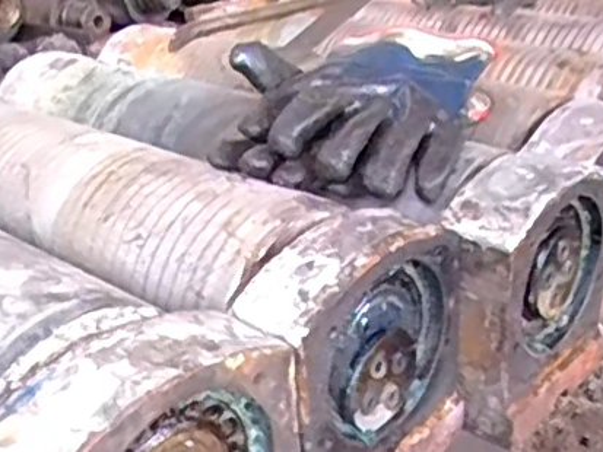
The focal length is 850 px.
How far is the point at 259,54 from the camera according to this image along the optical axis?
69.5 cm

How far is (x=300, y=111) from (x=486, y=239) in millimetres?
162

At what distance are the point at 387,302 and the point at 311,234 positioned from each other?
68mm

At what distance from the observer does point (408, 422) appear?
583mm

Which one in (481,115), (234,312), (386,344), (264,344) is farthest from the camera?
(481,115)

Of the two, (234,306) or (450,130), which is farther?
(450,130)

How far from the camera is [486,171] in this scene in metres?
0.619

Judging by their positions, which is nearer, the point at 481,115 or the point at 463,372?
the point at 463,372

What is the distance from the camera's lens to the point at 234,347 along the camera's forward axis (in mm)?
429

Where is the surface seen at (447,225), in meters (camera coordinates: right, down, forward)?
(0.100, 0.000, 0.579)

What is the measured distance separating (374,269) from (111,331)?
0.160 meters

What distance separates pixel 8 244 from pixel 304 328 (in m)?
0.197

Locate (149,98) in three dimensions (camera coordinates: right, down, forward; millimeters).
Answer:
(-152, -128, 848)

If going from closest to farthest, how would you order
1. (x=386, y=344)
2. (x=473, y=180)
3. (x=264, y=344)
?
(x=264, y=344) < (x=386, y=344) < (x=473, y=180)

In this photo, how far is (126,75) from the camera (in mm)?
901

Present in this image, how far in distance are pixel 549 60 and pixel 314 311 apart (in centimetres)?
56.2

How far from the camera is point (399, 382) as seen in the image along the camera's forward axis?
1.872 feet

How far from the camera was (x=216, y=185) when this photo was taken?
599 mm

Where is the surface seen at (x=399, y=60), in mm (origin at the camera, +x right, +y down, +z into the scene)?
(85, -144, 734)

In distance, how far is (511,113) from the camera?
766 millimetres

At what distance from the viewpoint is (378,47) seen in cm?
75.3

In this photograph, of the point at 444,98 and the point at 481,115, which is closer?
the point at 444,98

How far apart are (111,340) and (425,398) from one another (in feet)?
0.841
